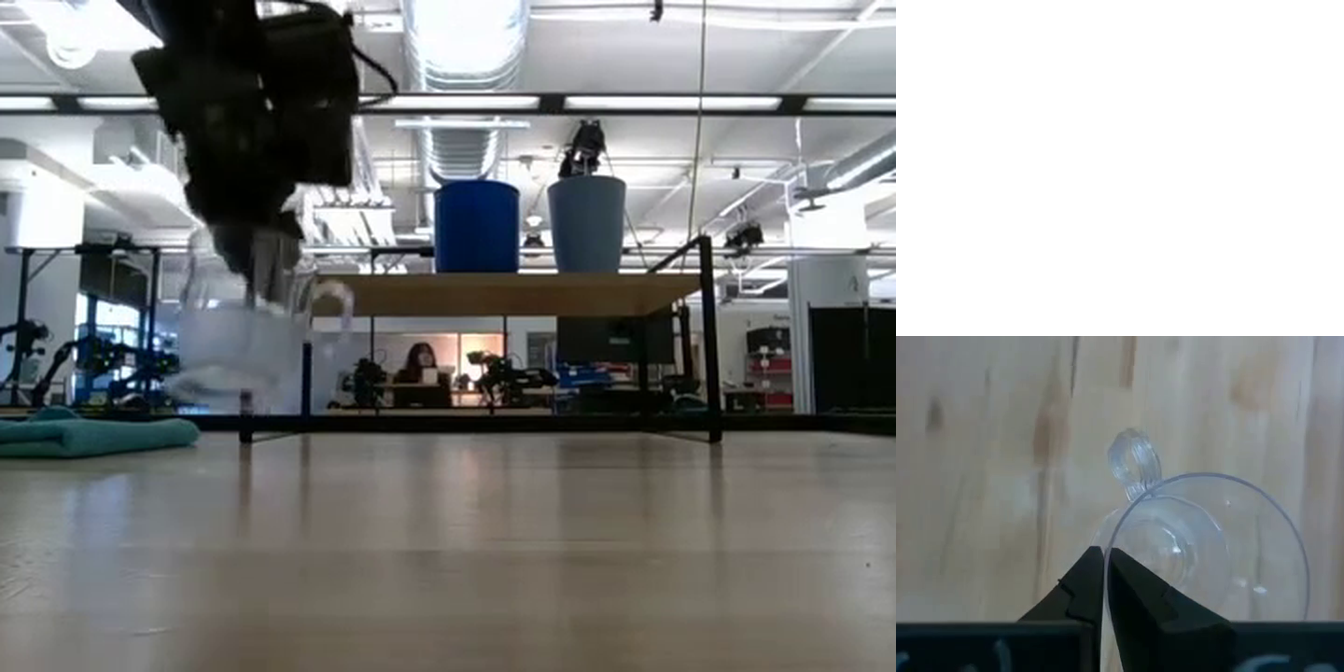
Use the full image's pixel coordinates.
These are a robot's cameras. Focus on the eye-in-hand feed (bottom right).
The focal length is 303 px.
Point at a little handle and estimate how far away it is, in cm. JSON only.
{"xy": [1132, 462], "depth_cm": 22.4}
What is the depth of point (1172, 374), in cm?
23.5
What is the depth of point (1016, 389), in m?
0.20
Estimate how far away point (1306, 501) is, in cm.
27.7
